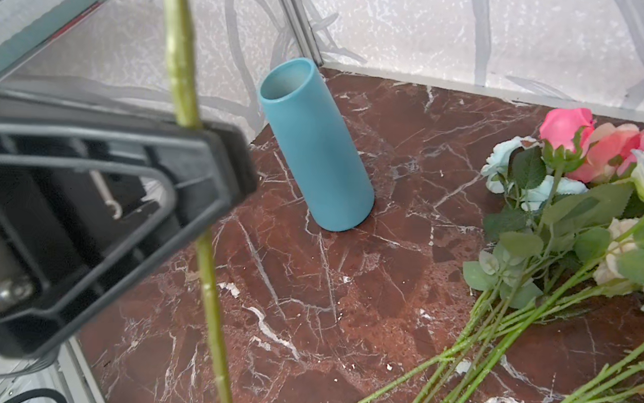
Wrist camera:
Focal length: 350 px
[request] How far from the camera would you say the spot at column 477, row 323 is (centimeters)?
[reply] 37.7cm
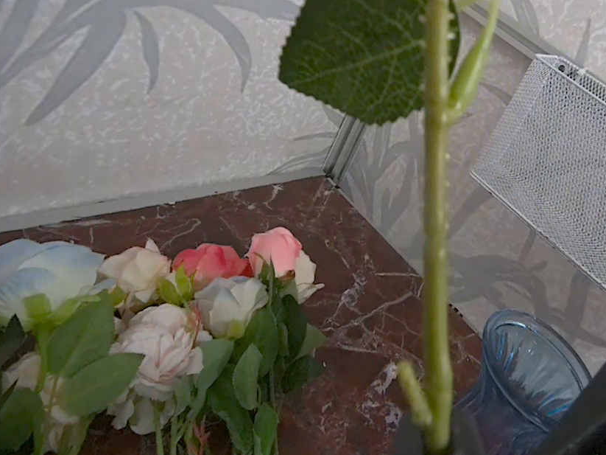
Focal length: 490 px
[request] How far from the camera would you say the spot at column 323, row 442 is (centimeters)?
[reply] 52.4cm
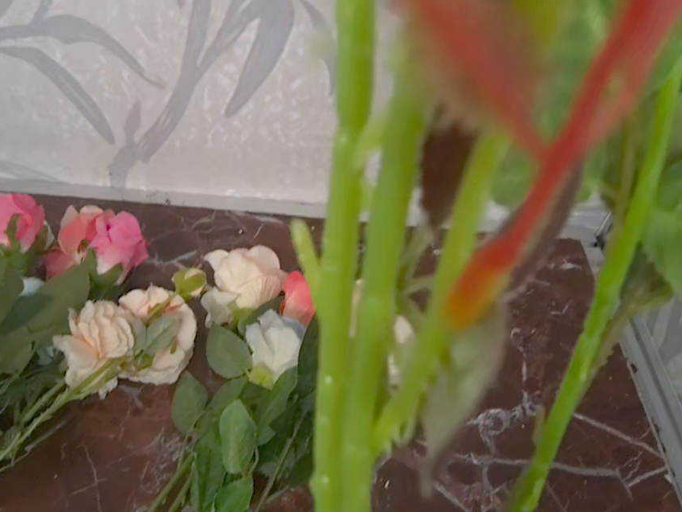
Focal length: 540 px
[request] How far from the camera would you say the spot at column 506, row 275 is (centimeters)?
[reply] 6.4cm
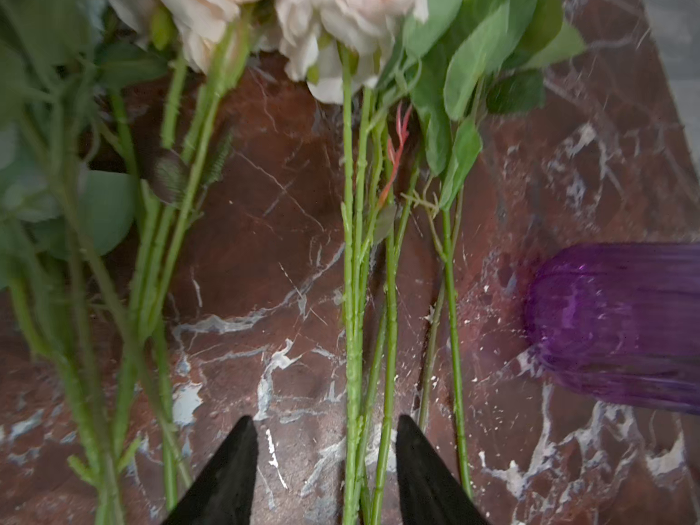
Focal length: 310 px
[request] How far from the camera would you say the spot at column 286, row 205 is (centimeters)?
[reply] 17.7cm
